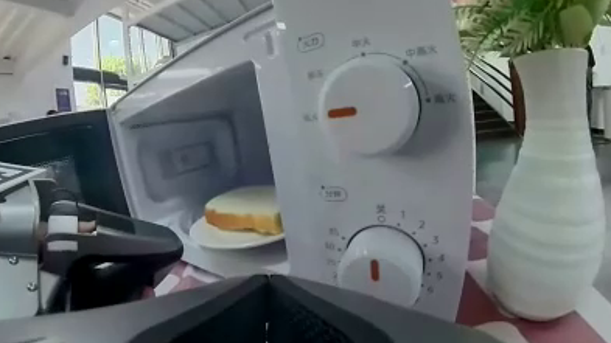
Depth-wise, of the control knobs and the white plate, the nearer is the control knobs.
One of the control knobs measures 3.8 centimeters across.
